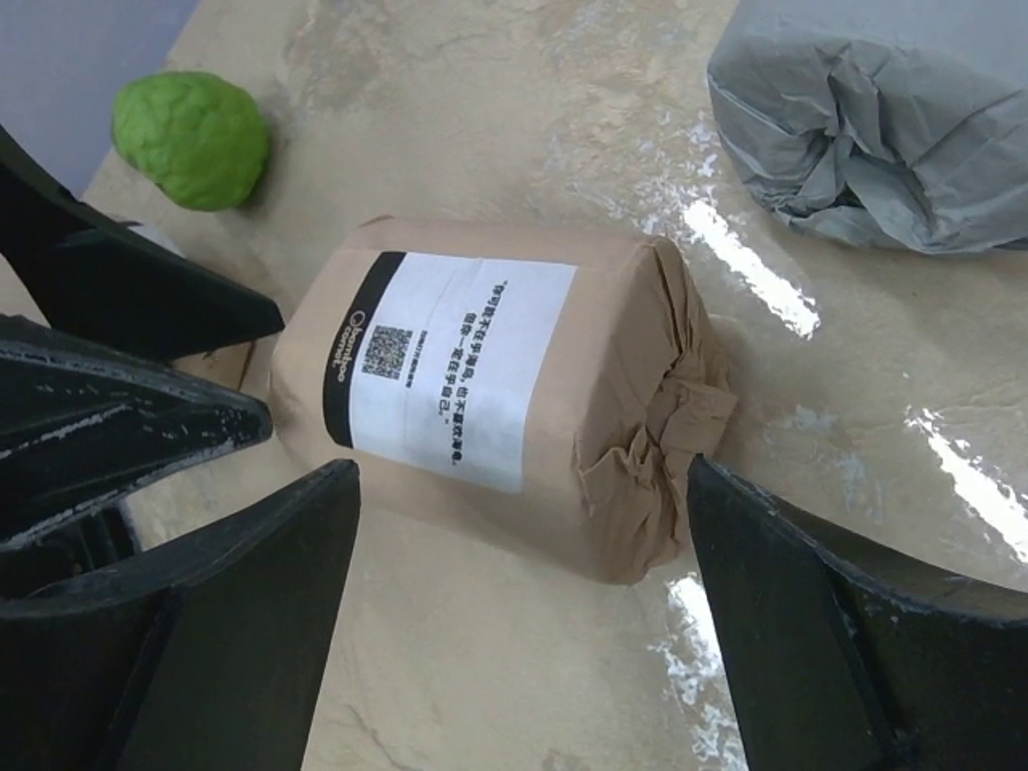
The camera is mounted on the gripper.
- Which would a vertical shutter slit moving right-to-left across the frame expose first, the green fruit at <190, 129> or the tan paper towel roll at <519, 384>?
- the tan paper towel roll
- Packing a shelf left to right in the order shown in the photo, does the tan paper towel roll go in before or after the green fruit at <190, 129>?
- after
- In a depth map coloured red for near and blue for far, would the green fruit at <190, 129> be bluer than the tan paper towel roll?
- yes
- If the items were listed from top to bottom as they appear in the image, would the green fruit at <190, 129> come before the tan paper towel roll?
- yes
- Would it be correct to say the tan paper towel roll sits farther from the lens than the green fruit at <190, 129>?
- no
